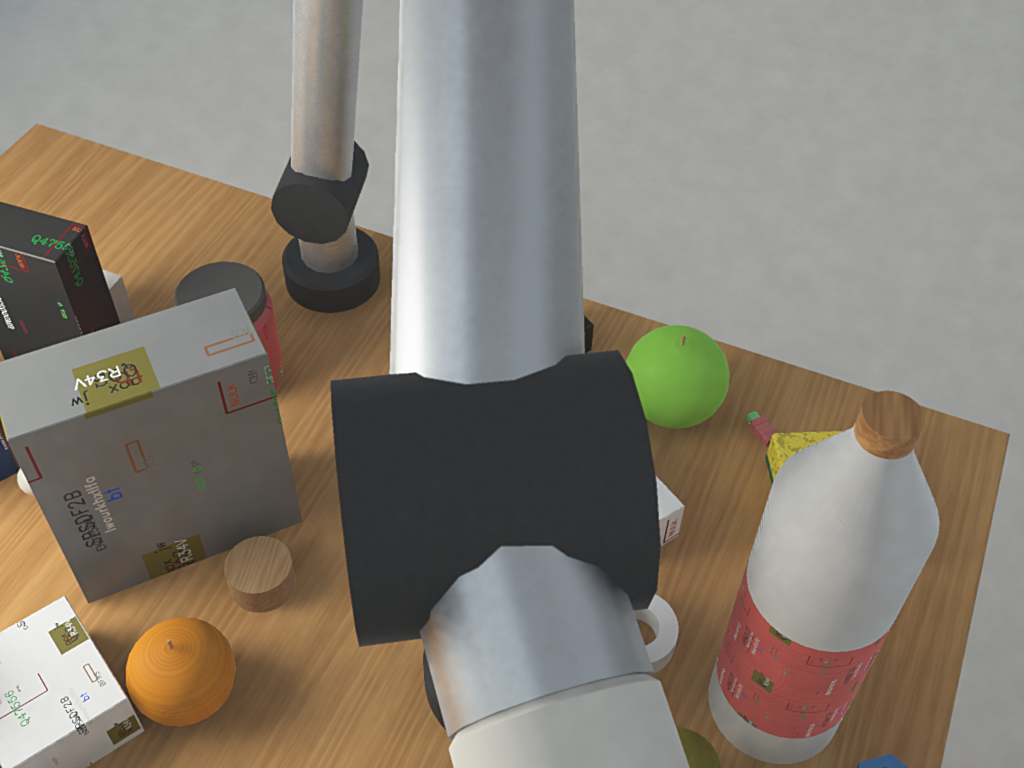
what is distance of the bottle at <824, 583> to the camera
1. 619mm
2. 315mm
=> 1
what is distance of the plug at <760, 428> to the camera
1. 952mm
2. 502mm
=> 1
what is distance of the cylinder at <260, 574> to the camera
1. 486mm
2. 838mm
3. 282mm
=> 2
what is distance of the point at <651, 366> to the camera
1. 916mm
2. 623mm
3. 1345mm
=> 1
what is distance of the box at <152, 442> to the camera
1. 762mm
2. 527mm
=> 1
what is distance of the point at <146, 85> to the camera
1. 2546mm
2. 4090mm
3. 986mm
4. 1585mm
=> 1
What is the depth value of the point at <626, 169>?
1. 2397mm
2. 1099mm
3. 504mm
=> 1
